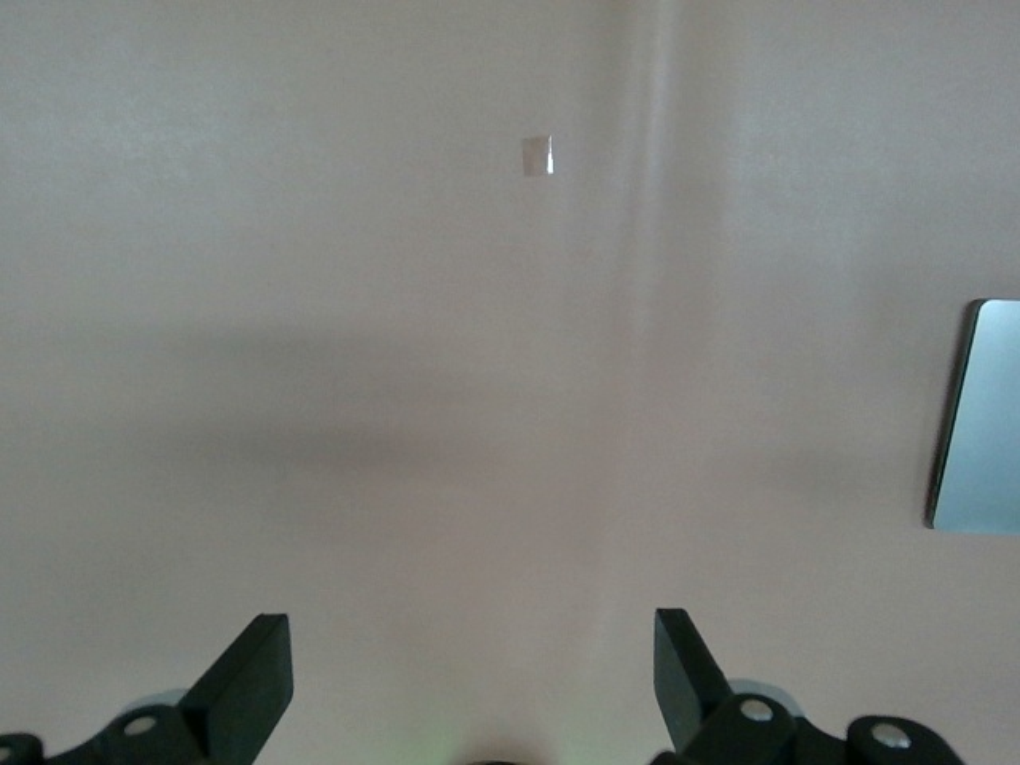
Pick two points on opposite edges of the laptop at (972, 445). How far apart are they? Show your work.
Real size ~ 21.0 cm
Endpoints: (972, 303), (972, 533)
Size in the image = 533 - 303 = 230 px
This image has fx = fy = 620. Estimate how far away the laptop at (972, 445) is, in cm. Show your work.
Depth = focal length * real size / size in the image = 620 * 21.0 / 230 = 56.6 cm
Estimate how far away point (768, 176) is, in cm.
49.2
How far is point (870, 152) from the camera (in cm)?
48.5
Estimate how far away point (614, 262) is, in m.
0.51
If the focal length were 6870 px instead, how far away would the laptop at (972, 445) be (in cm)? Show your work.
Depth = focal length * real size / size in the image = 6870 * 21.0 / 230 = 627.3 cm
